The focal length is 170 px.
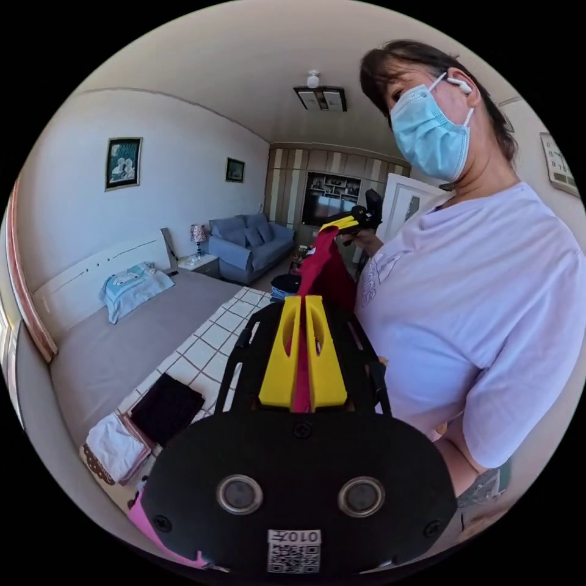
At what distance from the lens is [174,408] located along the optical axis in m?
0.552

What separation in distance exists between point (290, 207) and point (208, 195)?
228.4 centimetres

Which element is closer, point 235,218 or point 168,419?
point 168,419

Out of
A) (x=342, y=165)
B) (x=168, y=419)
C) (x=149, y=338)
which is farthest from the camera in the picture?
(x=342, y=165)

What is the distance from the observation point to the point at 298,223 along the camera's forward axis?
419.8 centimetres

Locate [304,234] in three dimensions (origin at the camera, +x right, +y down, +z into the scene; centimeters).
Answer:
(22.4, -165.7, 428.9)

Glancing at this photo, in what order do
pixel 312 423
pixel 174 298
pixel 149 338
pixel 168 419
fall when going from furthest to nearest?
pixel 174 298
pixel 149 338
pixel 168 419
pixel 312 423

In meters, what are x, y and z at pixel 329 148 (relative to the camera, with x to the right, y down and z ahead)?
(0.817, -3.649, 3.150)

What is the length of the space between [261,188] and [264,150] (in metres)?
1.032

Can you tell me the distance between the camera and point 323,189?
3704 mm

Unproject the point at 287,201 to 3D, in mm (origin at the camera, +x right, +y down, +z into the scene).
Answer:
(-220, -2483, 4001)

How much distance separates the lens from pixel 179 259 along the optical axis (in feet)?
7.050

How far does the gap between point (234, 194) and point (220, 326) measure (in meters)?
2.916

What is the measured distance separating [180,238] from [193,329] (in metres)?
1.744

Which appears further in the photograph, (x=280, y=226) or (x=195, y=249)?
(x=280, y=226)

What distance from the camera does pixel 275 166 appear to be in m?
3.600

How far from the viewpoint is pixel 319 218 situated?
400.6 cm

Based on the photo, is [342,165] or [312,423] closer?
[312,423]

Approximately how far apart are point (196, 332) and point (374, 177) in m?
4.597

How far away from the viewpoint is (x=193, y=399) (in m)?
0.627

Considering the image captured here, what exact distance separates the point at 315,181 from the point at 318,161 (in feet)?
1.760

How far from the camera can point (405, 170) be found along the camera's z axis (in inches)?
114.15

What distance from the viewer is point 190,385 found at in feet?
2.377
